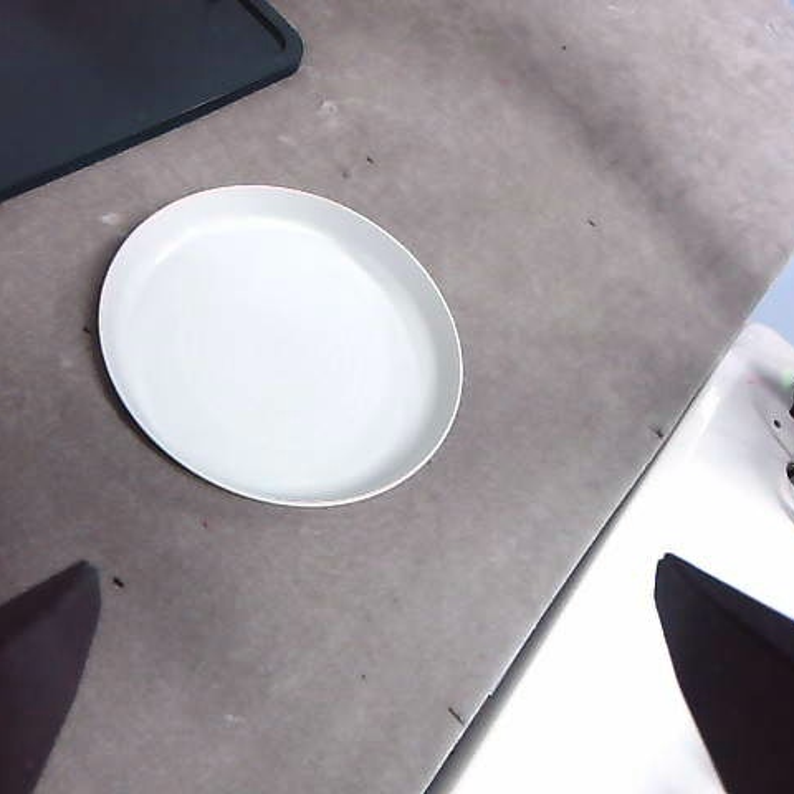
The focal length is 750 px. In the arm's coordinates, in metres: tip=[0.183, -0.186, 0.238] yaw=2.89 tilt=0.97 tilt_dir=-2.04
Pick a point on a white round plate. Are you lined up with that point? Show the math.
White round plate: at (280, 343)
Where the gripper would land if it went straight down: (222, 763)
Error right in the picture ≈ 0.006 m
Error up in the picture ≈ 0.197 m
Picture right, in the arm's axes = (cos(yaw), sin(yaw)) = (cos(2.89), sin(2.89)) = (-0.969, 0.249)
Picture up, in the arm's axes = (-sin(yaw), cos(yaw)) = (-0.249, -0.969)
Move = error right * picture right + error up * picture up = 0.006 * (-0.969, 0.249) + 0.197 * (-0.249, -0.969) = (-0.055, -0.189) m
Target = tip + move = (0.183, -0.186) + (-0.055, -0.189) = (0.128, -0.375) m
Length of the move = sqrt((-0.055)^2 + (-0.189)^2) = 0.197 m
Lined up (within 0.02 m)? 0.197 >= 0.02, so no
